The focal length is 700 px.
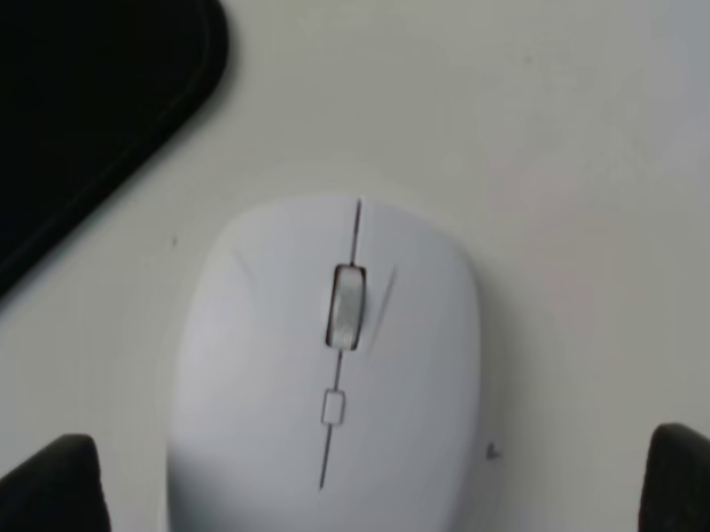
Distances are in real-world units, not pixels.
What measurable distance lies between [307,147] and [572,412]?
0.102 metres

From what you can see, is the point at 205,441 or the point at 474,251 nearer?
the point at 205,441

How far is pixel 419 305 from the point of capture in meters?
0.156

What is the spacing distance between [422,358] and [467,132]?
65mm

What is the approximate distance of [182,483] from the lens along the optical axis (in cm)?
14.9

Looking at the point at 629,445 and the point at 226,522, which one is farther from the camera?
the point at 629,445

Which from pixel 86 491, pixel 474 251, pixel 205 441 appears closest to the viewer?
pixel 86 491

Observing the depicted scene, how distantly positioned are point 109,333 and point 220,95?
63 mm

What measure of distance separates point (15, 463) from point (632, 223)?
171 millimetres

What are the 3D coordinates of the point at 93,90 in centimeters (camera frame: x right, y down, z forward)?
(-6.0, -4.0, 16.1)

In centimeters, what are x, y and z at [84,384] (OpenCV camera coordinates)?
(-6.5, 2.8, 16.9)

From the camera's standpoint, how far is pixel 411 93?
0.180m

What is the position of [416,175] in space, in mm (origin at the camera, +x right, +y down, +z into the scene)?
(16, -23, 181)

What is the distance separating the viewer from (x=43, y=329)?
166 mm

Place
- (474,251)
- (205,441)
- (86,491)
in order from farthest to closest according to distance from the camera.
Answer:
(474,251)
(205,441)
(86,491)

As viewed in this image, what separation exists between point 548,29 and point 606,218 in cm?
5.3

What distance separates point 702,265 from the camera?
0.199 m

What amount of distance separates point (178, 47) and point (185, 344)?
0.228ft

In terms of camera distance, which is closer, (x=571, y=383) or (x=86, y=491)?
(x=86, y=491)

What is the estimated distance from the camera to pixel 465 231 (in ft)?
0.605

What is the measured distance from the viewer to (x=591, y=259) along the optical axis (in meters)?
0.192

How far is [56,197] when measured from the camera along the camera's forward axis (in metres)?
0.162

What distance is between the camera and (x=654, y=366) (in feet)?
0.647
